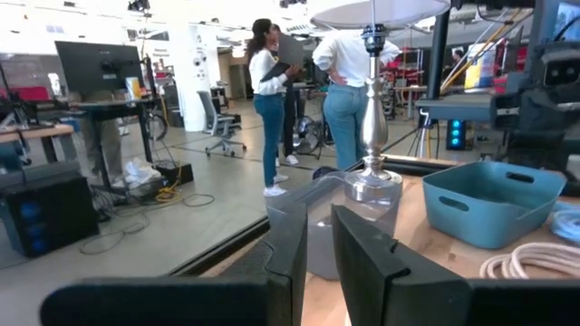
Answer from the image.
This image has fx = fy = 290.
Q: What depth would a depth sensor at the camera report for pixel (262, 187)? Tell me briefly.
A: Estimated at 9.0 feet.
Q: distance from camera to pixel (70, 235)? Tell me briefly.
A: 7.3 feet or so.
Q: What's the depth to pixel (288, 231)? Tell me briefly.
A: Roughly 0.3 feet.
